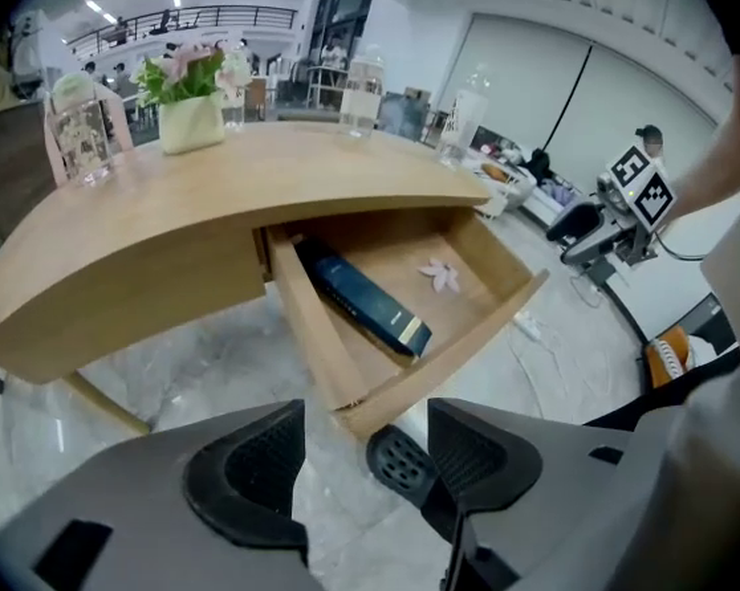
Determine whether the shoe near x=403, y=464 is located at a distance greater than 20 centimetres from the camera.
Yes
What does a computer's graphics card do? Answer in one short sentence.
It processes and renders images for display on a screen.
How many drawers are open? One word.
One
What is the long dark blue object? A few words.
A slim rectangular box
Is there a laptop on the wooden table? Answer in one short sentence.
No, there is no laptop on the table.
